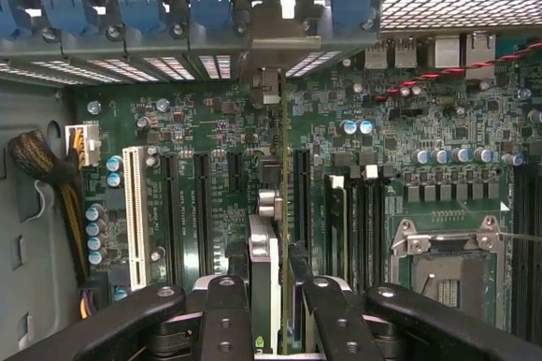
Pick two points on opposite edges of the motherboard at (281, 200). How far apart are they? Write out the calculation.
Real size ≈ 27.2 cm
Edges: (87, 208), (517, 191)
Size in pixels = √((517 - 87)² + (208 - 191)²) = 430 px
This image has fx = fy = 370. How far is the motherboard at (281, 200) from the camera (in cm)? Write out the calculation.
Distance from the camera = focal length · real size / size in pixels = 370 · 27.2 / 430 = 23.4 cm
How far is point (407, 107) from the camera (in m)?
0.231
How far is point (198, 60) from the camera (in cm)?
14.1
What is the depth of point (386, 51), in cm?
21.4
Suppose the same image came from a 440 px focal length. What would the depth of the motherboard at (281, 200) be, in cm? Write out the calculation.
Distance from the camera = focal length · real size / size in pixels = 440 · 27.2 / 430 = 27.8 cm
